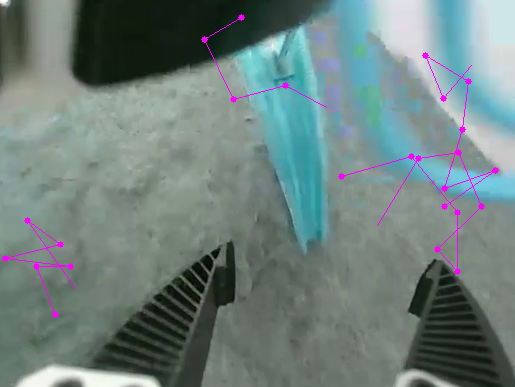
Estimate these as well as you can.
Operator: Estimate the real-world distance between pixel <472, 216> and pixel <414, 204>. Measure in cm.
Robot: 7.0
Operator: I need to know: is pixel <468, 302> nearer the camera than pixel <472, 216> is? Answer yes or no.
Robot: Yes.
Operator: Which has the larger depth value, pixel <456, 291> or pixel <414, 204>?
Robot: pixel <414, 204>
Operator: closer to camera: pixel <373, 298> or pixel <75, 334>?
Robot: pixel <75, 334>
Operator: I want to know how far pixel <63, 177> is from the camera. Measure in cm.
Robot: 29.1
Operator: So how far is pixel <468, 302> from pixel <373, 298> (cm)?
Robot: 22.7
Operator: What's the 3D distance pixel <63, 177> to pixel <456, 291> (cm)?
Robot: 27.4
